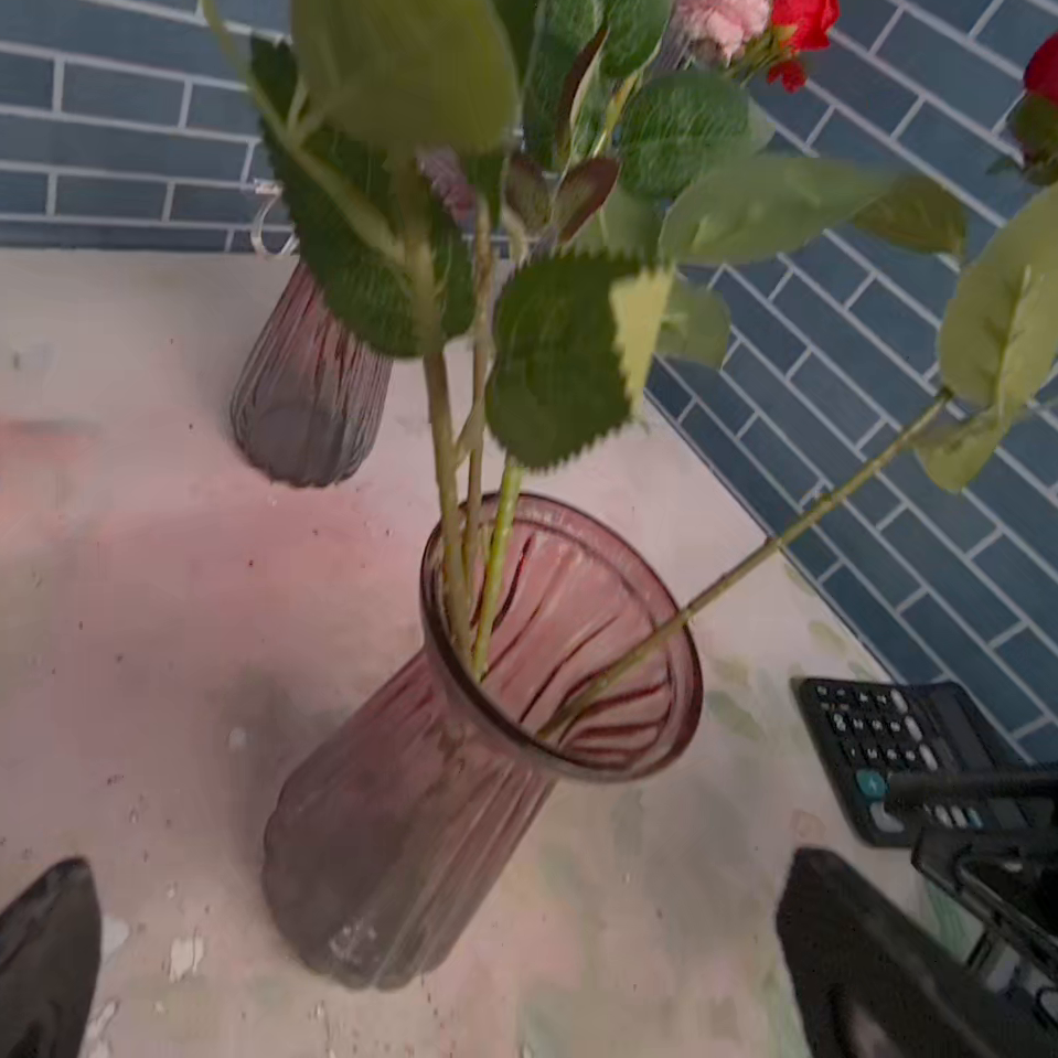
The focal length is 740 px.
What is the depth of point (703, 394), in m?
0.840
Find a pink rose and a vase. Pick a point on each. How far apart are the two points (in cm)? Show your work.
Pink rose: pixel (720, 12), depth ~ 58.7 cm
Vase: pixel (308, 398), depth ~ 47.3 cm
Difference across the image ~ 42.6 cm
Depth difference = 58.7 - 47.3 = 11.4 cm
Total distance = sqrt(difference across the image**2 + depth difference**2) = sqrt(42.6**2 + 11.4**2) = 44.1 cm
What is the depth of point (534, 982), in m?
0.373
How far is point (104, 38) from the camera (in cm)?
52.3
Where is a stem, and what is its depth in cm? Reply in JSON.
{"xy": [654, 641], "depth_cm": 24.9}
